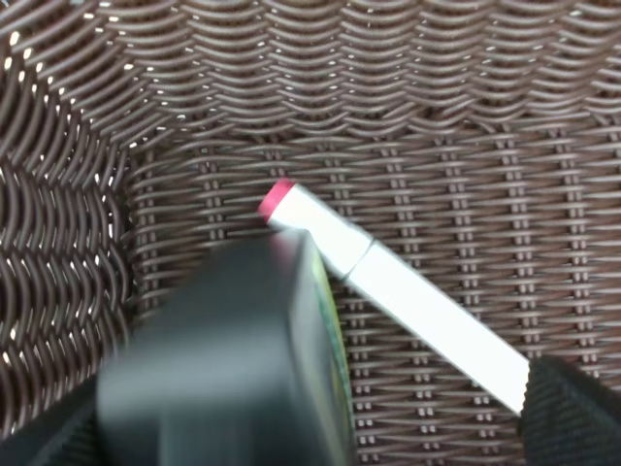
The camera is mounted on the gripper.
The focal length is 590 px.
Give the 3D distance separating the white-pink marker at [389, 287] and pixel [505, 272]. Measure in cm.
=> 4.8cm
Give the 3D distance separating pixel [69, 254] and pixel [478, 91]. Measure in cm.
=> 14.3cm
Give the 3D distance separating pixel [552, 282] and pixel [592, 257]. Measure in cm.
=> 1.7cm
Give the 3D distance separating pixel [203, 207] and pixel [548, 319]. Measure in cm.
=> 13.2cm
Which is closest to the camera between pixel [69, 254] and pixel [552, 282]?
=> pixel [69, 254]
